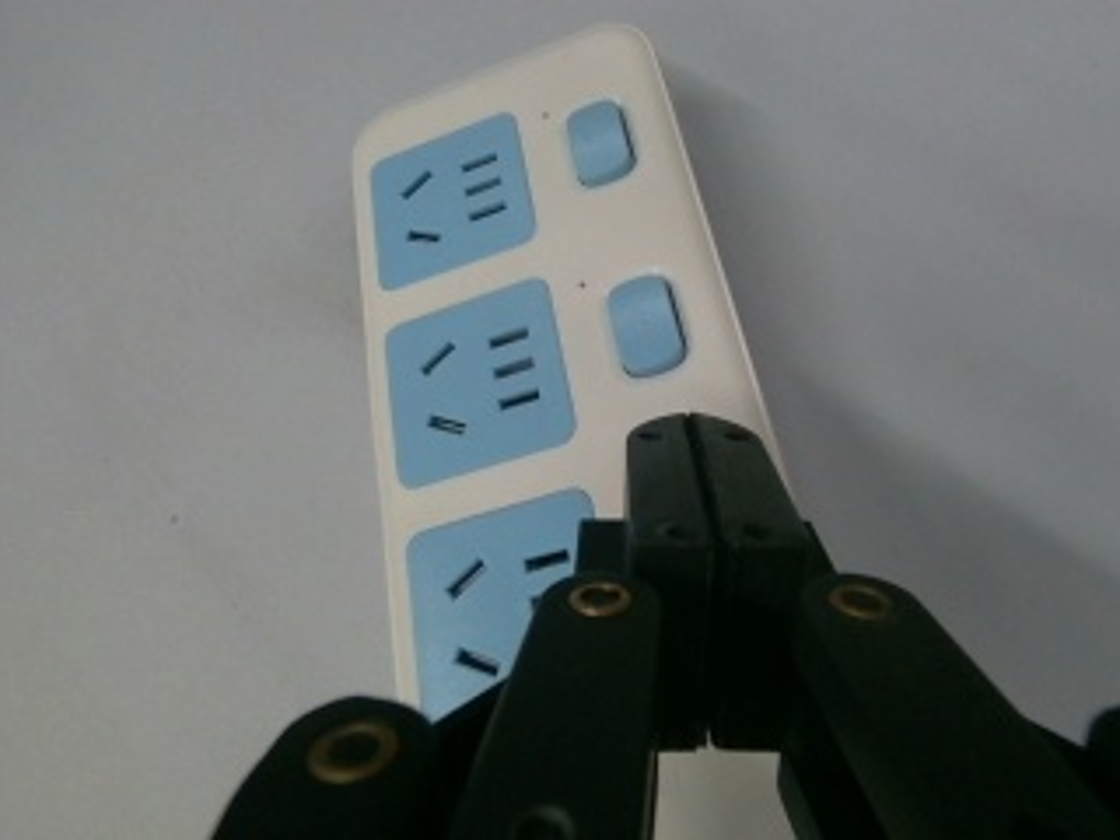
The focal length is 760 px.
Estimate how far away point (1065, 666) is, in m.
0.12
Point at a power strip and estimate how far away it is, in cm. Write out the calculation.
Position in the image: (554, 334)
Edges: (375, 416), (730, 307)
Apparent size = √((730 - 375)² + (416 - 307)²) = 371 px
True size ≈ 6.8 cm
Distance from the camera = focal length × true size / apparent size = 760 × 6.8 / 371 = 13.9 cm
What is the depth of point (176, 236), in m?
0.22
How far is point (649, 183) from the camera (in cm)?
14.3
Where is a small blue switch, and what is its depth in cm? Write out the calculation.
Position in the image: (642, 302)
Edges: (616, 335), (677, 318)
Apparent size = √((677 - 616)² + (335 - 318)²) = 63 px
True size ≈ 1.1 cm
Distance from the camera = focal length × true size / apparent size = 760 × 1.1 / 63 = 13.3 cm
